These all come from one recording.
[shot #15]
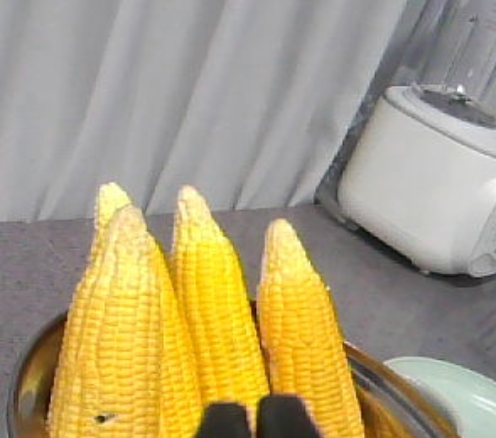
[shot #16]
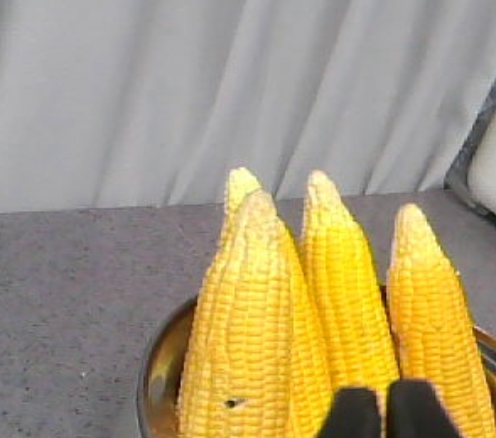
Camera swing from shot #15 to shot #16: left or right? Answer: left
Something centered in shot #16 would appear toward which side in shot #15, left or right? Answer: left
